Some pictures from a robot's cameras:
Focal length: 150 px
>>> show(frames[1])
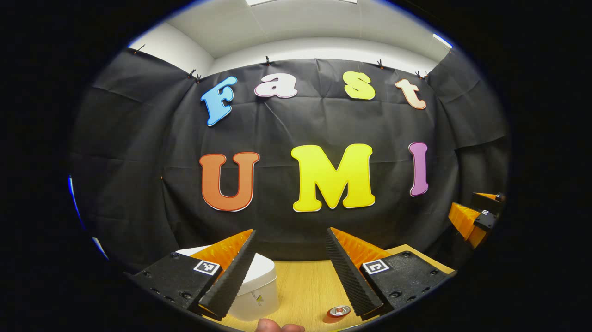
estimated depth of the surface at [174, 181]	581 mm
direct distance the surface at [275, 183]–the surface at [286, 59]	919 mm
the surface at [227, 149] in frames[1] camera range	631 mm
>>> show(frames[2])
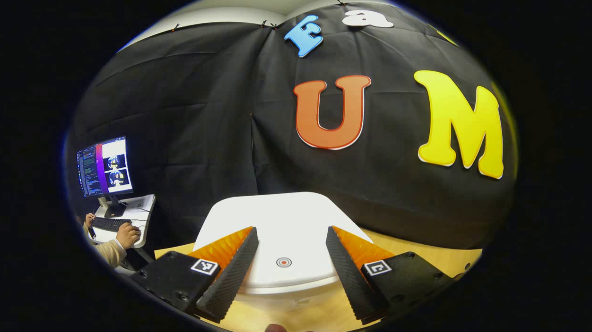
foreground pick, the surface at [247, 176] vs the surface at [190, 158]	the surface at [190, 158]
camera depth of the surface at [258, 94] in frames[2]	677 mm
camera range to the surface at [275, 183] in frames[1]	591 mm
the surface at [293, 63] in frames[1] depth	705 mm
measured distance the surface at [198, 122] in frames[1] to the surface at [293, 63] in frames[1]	713 mm
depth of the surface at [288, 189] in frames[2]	675 mm
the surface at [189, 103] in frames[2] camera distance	539 mm
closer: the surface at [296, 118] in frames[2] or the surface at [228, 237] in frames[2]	the surface at [228, 237] in frames[2]
